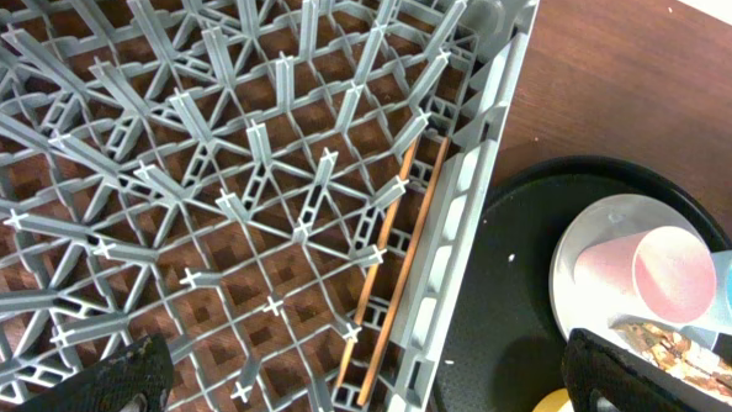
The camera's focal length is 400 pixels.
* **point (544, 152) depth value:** 42 cm
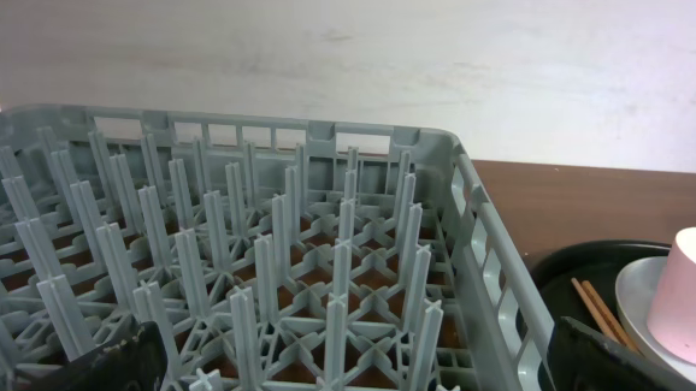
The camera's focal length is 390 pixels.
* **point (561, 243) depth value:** 44 cm
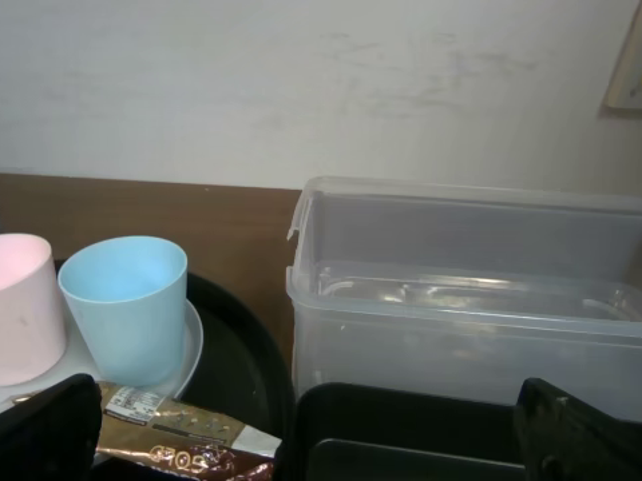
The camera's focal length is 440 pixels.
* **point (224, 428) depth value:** 23 cm
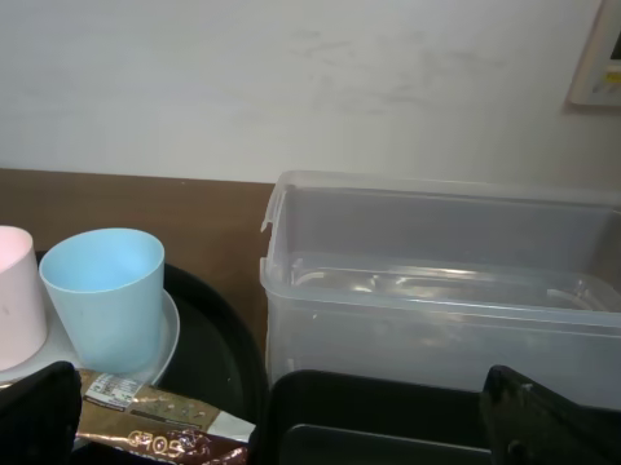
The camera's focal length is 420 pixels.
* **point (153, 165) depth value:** 61 cm
